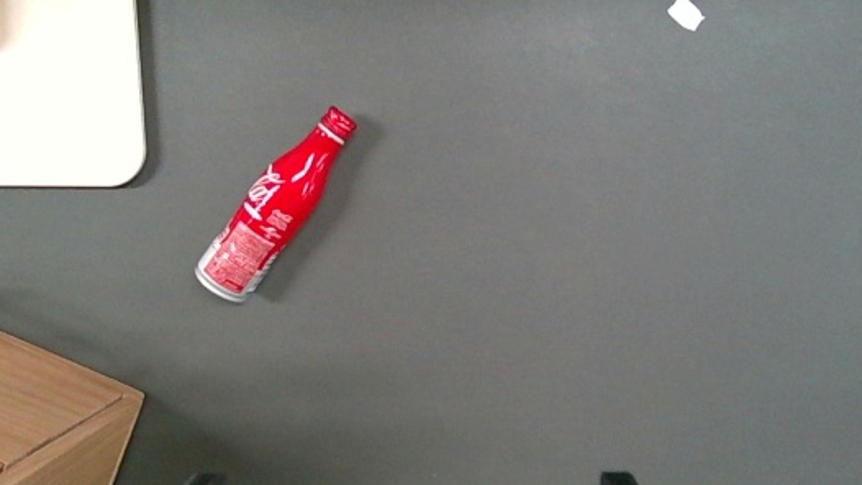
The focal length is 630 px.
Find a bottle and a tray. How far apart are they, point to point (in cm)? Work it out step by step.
Bottle: at (277, 205), depth: about 52.8 cm
Tray: at (33, 104), depth: about 56.1 cm
Offset in the image plane: about 24.8 cm
Depth offset = 56.1 - 52.8 = 3.3 cm
Distance = sqrt(offset in the image plane^2 + depth offset^2) = sqrt(24.8^2 + 3.3^2) = 25.0 cm
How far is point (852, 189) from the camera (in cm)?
55.7
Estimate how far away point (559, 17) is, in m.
0.544
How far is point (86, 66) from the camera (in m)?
0.555
